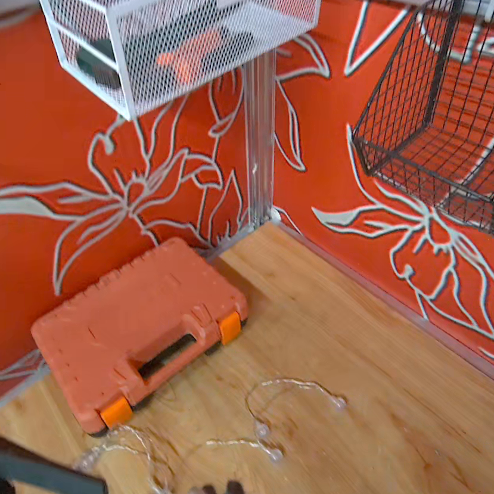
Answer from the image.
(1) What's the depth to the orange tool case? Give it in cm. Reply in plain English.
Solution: The orange tool case lies at roughly 55cm from the camera.
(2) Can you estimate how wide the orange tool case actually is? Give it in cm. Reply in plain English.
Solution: In reality, the orange tool case is 26cm wide.
